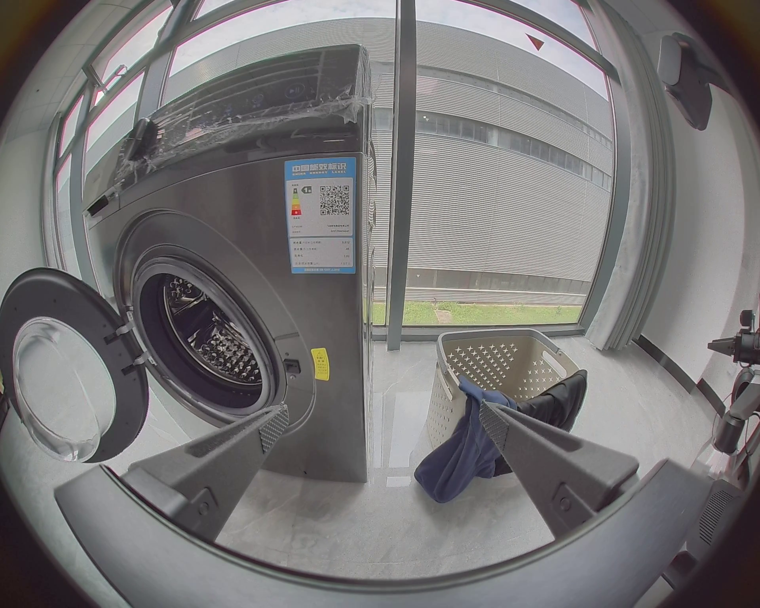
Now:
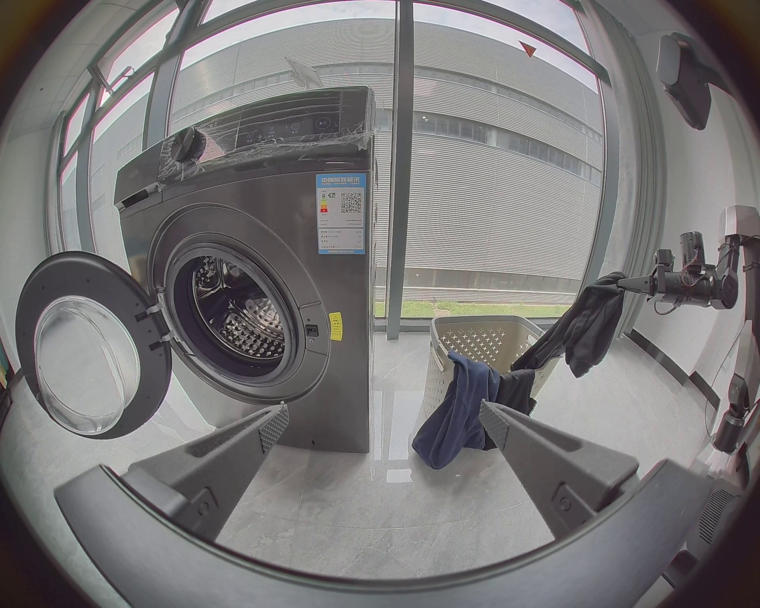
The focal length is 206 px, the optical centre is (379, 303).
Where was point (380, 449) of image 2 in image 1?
[378, 477]
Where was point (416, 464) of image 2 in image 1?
[418, 493]
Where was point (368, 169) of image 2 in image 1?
[358, 153]
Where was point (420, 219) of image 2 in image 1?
[419, 219]
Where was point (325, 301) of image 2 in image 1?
[304, 334]
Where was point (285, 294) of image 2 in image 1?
[257, 322]
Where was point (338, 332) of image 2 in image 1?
[324, 371]
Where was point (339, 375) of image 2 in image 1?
[328, 414]
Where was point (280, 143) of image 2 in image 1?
[237, 123]
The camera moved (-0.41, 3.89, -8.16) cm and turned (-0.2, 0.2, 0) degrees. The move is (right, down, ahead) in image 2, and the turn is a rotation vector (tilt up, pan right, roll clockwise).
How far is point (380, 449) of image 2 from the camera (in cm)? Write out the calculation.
Same point in image 1: (378, 477)
Lens distortion: too large to triangulate
Depth by eye ≈ 56.9 cm
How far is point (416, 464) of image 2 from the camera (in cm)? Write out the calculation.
Same point in image 1: (418, 493)
Lens distortion: too large to triangulate
Depth by eye ≈ 52.3 cm
